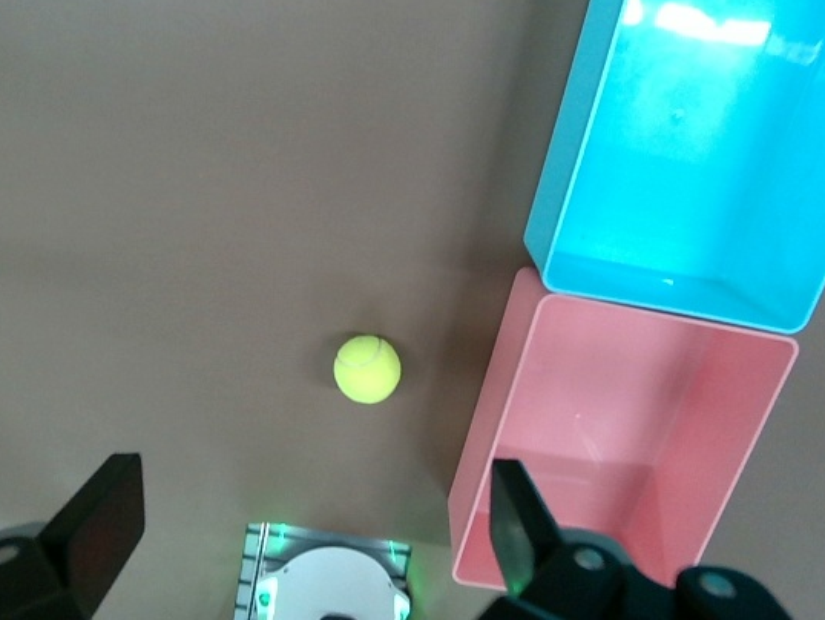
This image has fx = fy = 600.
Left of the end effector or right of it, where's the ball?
Right!
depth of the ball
About 56.8 cm from the camera.
